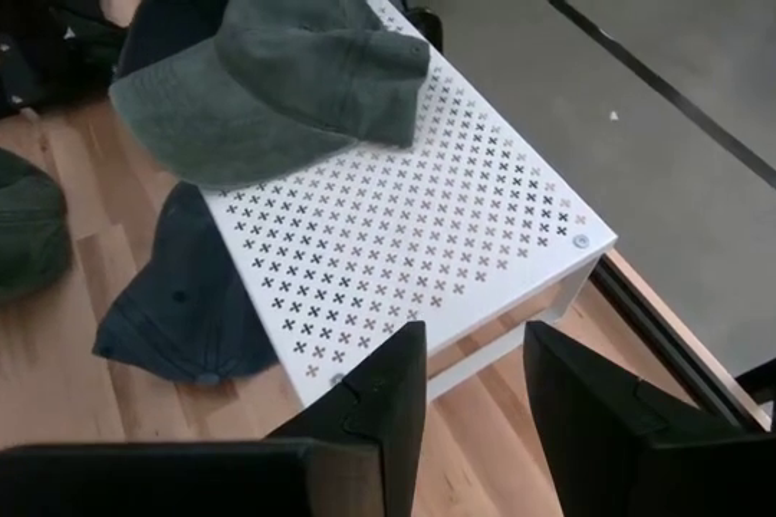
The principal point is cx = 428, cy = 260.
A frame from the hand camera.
If the gripper had to move its fingertip point to the hat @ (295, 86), what x, y, z displacement in cm along the camera axes (x forward, y left, z up) would that be?
=> [19.6, 10.4, 13.2]
